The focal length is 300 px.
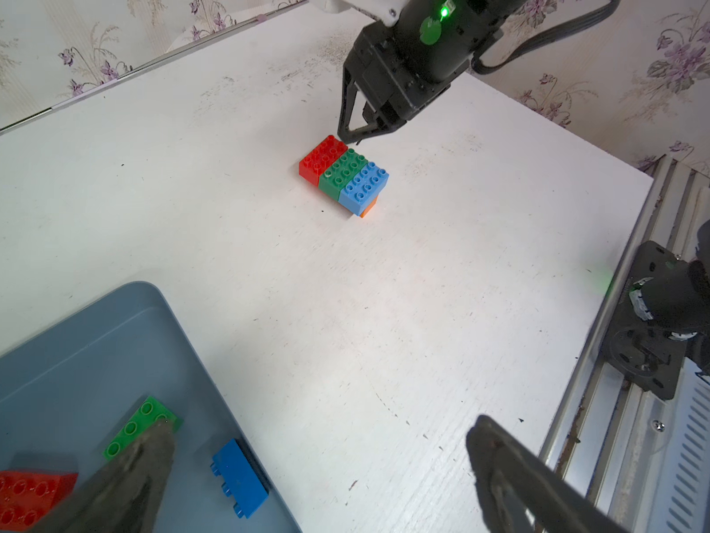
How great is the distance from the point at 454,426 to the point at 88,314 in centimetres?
35.4

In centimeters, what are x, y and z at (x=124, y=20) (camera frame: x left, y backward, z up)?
(36.0, -42.3, 35.9)

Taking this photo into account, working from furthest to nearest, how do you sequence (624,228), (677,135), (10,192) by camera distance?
1. (677,135)
2. (624,228)
3. (10,192)

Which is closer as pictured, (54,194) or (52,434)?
(52,434)

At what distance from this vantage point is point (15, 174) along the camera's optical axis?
32.6 cm

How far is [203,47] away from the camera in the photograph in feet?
1.647

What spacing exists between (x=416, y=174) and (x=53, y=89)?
21.64 inches

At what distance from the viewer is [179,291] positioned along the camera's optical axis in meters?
0.303

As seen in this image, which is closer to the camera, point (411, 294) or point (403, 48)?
point (403, 48)

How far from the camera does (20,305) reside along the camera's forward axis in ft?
0.877

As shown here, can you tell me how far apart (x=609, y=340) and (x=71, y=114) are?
0.741 m

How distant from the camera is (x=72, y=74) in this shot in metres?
0.404

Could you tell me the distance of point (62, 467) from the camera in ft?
0.729

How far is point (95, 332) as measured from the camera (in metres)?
0.263

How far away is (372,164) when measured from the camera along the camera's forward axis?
0.378 metres

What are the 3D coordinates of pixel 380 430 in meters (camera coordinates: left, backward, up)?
(-0.022, -0.283, -0.142)

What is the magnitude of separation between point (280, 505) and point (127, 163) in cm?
41.0
